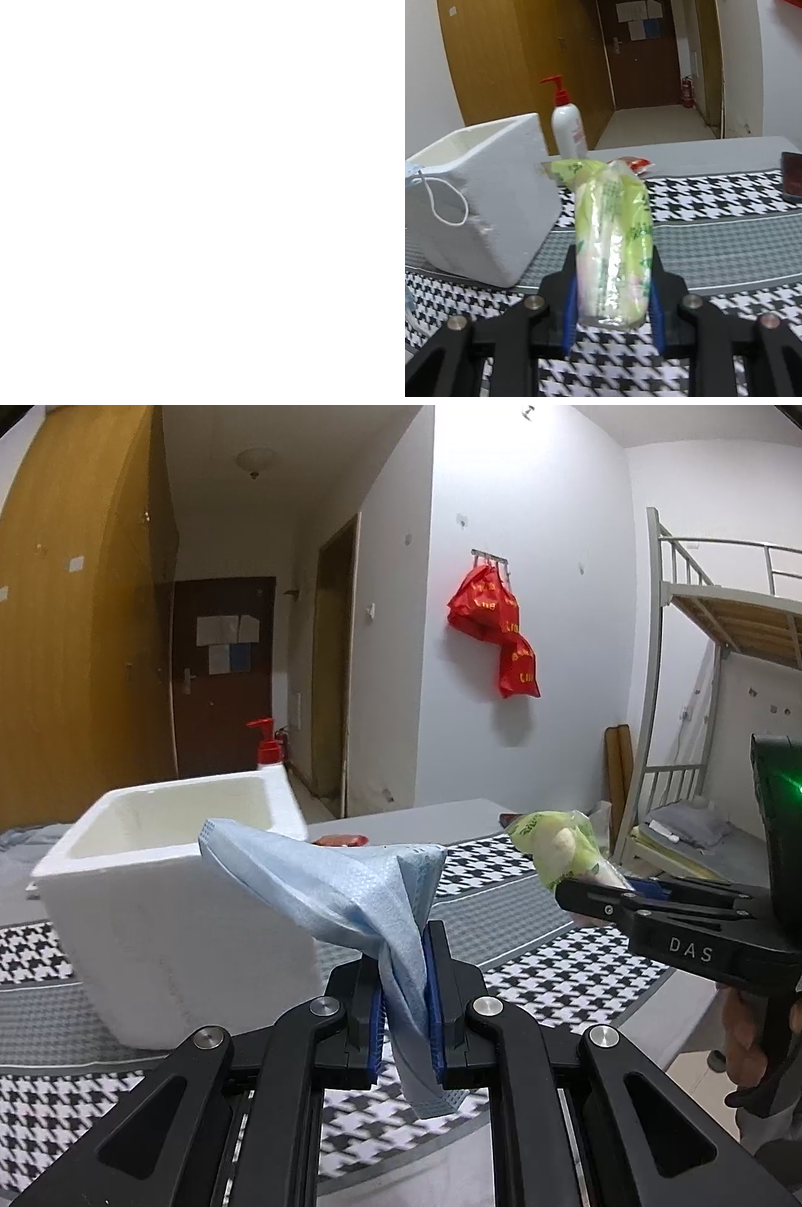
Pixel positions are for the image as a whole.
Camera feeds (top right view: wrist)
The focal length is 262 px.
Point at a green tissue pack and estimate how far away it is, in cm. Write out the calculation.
Position in the image: (614, 232)
Endpoints: (576, 248), (651, 235)
Size in the image = sqrt((651 - 576)^2 + (248 - 235)^2) = 76 px
Actual size: about 3.2 cm
Distance = focal length * actual size / size in the image = 262 * 3.2 / 76 = 11.0 cm
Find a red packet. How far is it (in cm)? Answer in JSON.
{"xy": [640, 162], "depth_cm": 46.2}
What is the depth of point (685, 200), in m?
0.384
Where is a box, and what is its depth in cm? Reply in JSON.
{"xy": [484, 202], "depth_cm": 24.0}
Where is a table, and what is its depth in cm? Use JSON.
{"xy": [761, 223], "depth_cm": 30.5}
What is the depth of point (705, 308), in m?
0.075
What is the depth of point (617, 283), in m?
0.093
